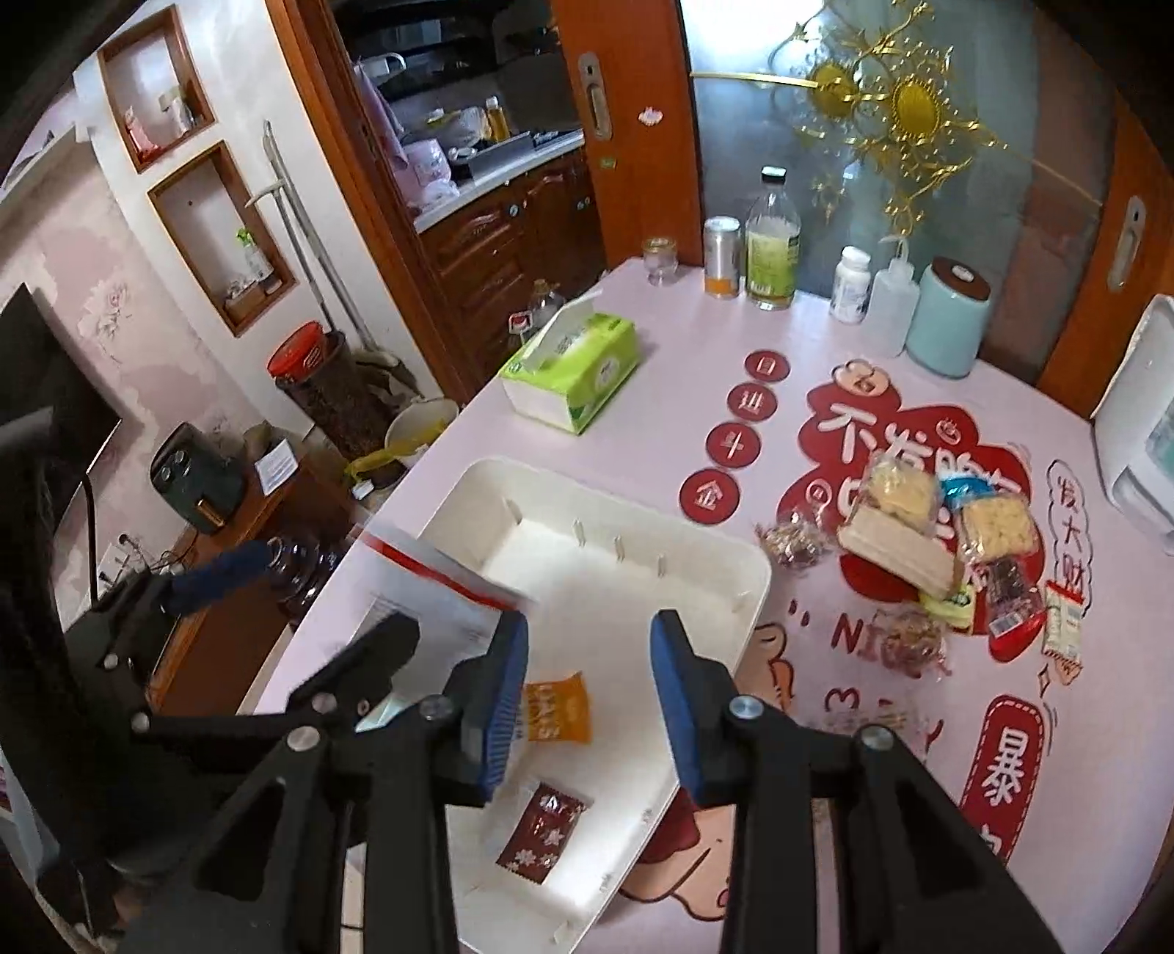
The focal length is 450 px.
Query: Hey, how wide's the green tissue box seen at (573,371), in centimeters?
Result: 15.0
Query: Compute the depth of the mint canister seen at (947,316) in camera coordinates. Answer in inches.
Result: 14.7
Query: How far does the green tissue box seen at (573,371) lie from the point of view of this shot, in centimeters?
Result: 42.9
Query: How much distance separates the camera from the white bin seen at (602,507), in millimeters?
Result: 329
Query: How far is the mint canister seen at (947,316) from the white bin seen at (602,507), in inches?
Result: 18.8
